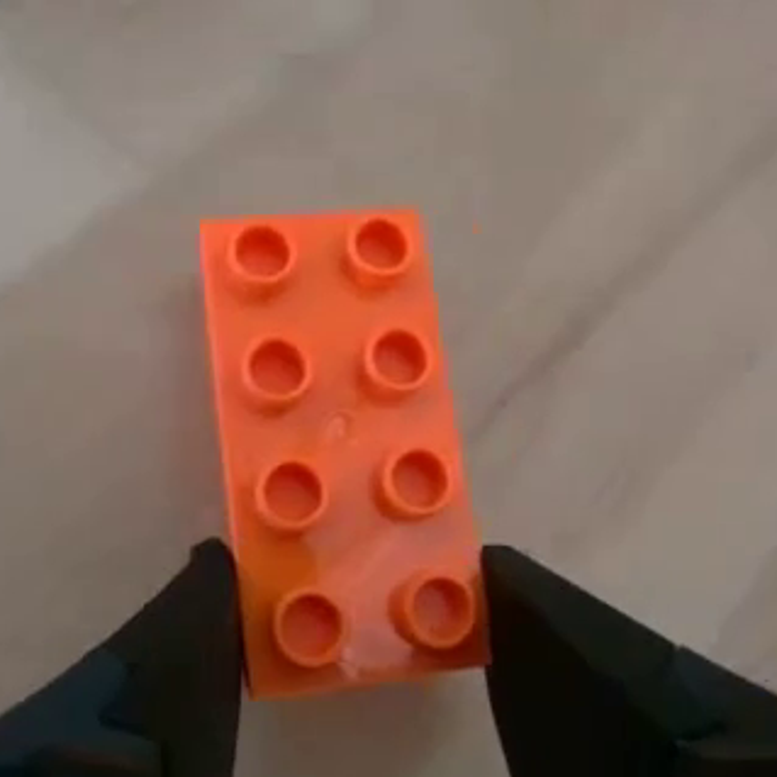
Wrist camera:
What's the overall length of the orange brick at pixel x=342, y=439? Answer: 5.9 centimetres.
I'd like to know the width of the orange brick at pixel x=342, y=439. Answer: 2.9 centimetres.
